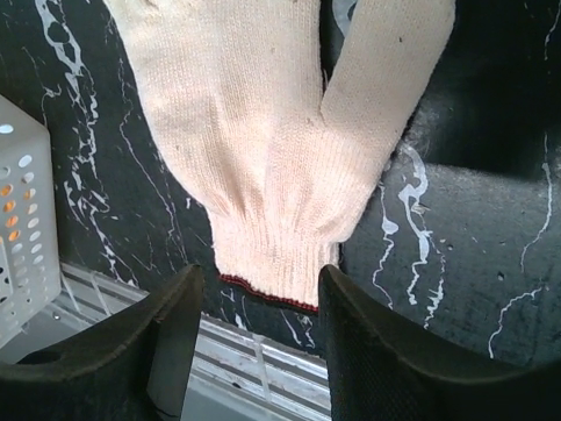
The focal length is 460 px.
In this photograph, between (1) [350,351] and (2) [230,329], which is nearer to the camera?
(1) [350,351]

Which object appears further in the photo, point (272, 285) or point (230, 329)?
point (230, 329)

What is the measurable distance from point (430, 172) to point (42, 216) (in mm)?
277

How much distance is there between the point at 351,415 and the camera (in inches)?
3.59

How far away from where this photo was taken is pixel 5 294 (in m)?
0.330

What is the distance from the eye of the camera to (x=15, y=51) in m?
0.262

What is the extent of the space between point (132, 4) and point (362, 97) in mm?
107

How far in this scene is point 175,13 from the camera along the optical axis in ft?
0.595

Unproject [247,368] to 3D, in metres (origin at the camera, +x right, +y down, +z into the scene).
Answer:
(-0.023, 0.108, 0.312)

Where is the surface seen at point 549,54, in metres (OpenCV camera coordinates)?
(0.076, -0.044, 0.130)

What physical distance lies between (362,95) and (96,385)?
13.2 centimetres

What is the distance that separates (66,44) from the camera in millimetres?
236

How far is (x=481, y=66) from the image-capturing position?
0.141 metres

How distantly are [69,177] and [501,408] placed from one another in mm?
313

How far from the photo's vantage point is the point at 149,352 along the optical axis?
0.080m

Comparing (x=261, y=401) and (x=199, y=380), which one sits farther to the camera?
(x=199, y=380)

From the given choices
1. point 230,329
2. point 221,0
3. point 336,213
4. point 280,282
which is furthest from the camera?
point 230,329

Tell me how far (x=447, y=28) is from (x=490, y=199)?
6.1cm

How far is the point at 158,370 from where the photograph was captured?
0.085 m

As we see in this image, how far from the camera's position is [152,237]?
28.9 cm

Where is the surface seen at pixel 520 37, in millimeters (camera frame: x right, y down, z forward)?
(69, -50, 132)

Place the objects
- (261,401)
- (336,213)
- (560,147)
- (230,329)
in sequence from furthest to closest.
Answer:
(261,401)
(230,329)
(336,213)
(560,147)
